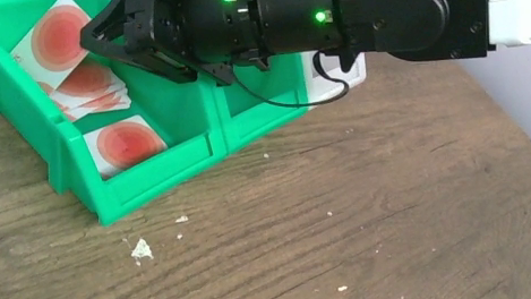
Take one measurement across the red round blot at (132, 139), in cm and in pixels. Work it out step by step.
Real size: about 4.9 cm
Edges: (101, 155), (152, 130)
Size in the image = sqrt((152 - 101)^2 + (155 - 130)^2) = 57 px
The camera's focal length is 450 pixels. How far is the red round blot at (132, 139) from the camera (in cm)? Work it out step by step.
Distance from the camera = focal length * real size / size in the image = 450 * 4.9 / 57 = 38.7 cm
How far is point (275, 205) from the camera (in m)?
0.412
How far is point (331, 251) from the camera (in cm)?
40.6
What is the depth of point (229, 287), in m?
0.345
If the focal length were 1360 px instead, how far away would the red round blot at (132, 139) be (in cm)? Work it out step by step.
Distance from the camera = focal length * real size / size in the image = 1360 * 4.9 / 57 = 116.9 cm
